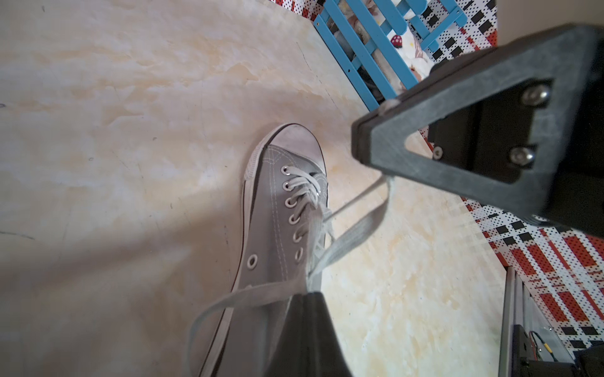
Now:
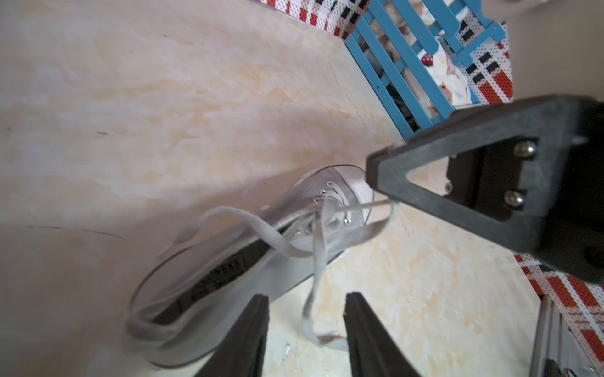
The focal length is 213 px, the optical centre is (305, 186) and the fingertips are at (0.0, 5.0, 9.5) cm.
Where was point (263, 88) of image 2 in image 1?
[223, 64]
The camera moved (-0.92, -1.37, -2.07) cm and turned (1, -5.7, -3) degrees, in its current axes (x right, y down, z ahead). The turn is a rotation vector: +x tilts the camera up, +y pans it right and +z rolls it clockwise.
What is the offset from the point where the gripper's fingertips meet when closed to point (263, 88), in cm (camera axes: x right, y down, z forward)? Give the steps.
Match in image 1: (223, 64)
Lens distortion: small
Without the rotation = (223, 64) rotated by (-1, 5.7, 3) degrees = (253, 69)
Disparity in y = 69 − 88 = -19 px
Pixels from centre = 69 − 186 = -117 px
Depth = (focal length × move down − pixels from centre × move ahead) / disparity = (213 × (-1.37) − (-117) × (-2.07)) / (-19) = (-291.81 − 242.19) / (-19) = -534 / (-19) = 28.1 cm
Right of the camera ≈ -5.5 cm
Down from the camera ≈ -12.1 cm
From the fingertips = (right, down, depth) − fingertips = (-5.5, -12.1, 28.1) − (0.0, 5.0, 9.5) = (-5.5, -17.1, 18.6) cm
Is that point where the fingertips would close? no
